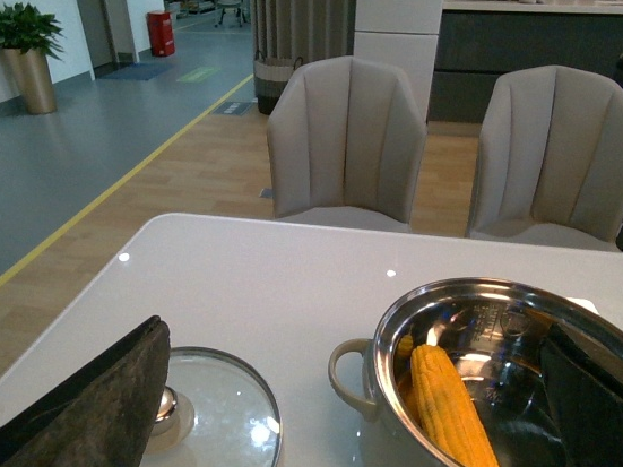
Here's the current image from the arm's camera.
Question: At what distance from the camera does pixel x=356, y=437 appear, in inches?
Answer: approx. 18.4 inches

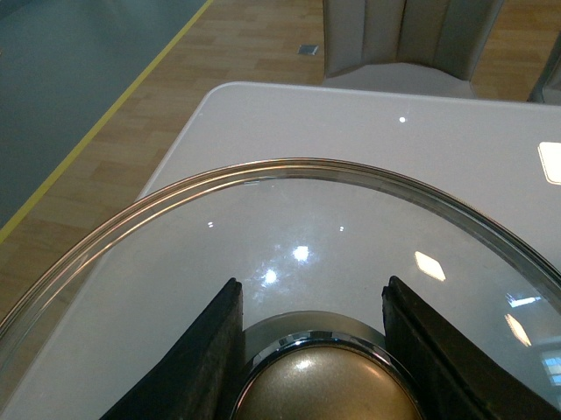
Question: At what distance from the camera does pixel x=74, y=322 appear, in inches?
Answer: approx. 6.1 inches

